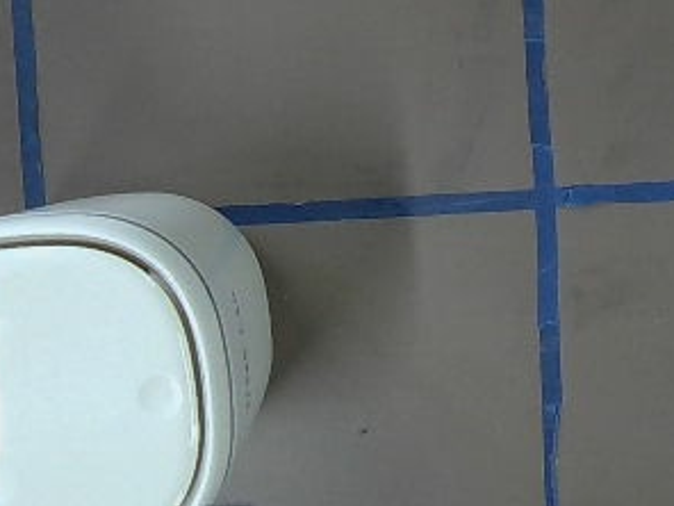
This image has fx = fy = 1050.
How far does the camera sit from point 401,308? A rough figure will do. Roughly 52 cm
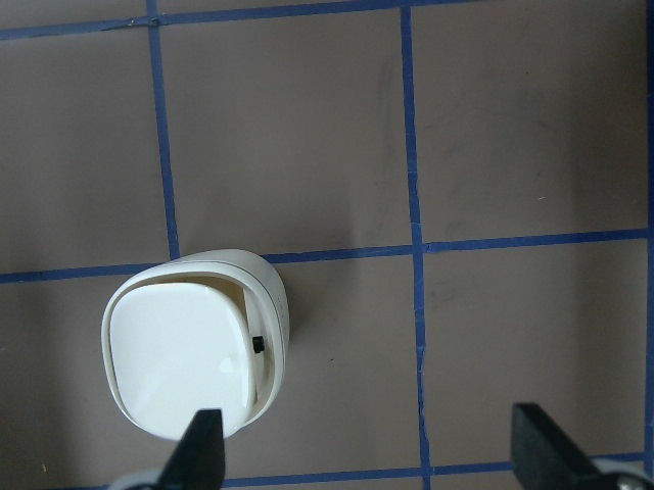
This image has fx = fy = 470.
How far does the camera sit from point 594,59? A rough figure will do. Roughly 45 cm
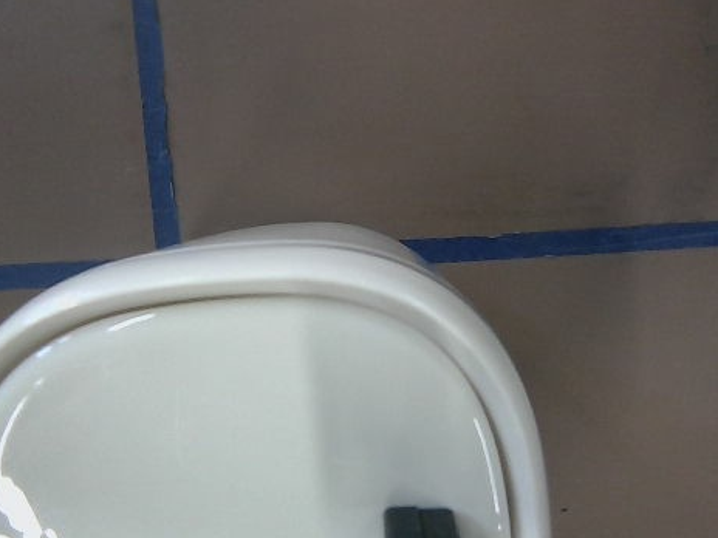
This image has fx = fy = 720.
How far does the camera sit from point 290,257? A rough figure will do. Roughly 15 cm
